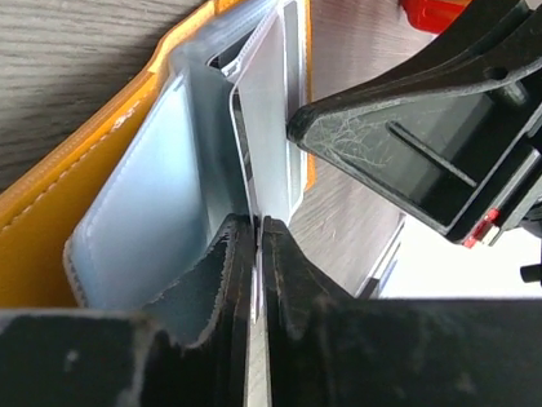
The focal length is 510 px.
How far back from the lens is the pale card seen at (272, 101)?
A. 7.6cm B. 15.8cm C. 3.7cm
B
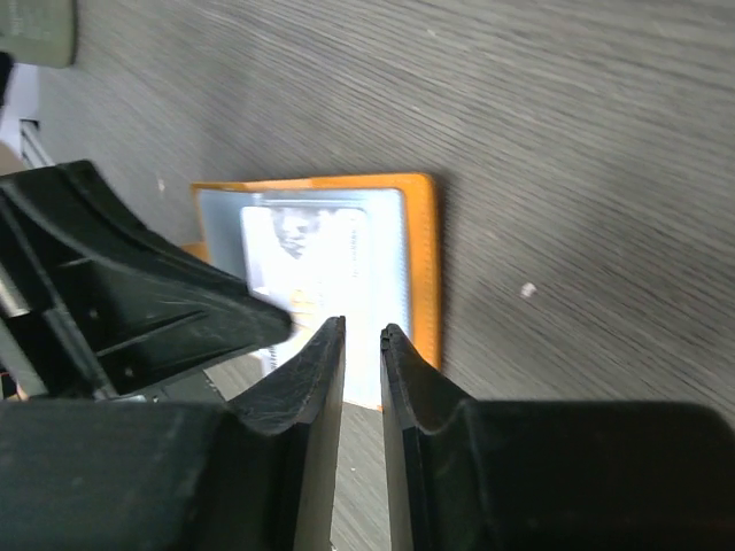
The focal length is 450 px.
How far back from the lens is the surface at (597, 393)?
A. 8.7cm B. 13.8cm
B
